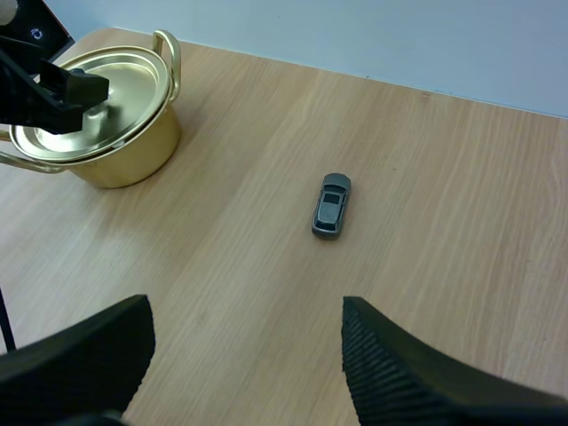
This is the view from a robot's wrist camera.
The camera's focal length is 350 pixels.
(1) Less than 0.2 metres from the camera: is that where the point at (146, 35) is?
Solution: nope
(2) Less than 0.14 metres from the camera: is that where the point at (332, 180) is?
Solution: nope
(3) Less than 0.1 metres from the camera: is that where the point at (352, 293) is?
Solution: nope
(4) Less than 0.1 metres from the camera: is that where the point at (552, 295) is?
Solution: nope
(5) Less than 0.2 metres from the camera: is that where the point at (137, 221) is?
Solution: nope
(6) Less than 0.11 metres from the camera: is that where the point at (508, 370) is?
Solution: nope
